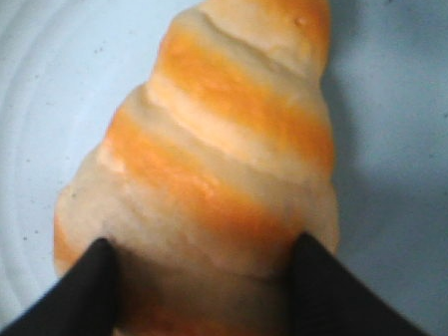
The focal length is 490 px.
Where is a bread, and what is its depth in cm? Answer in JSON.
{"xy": [204, 180], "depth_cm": 10.2}
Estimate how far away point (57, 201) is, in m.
0.121
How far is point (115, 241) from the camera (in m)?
0.106
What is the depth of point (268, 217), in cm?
10.2
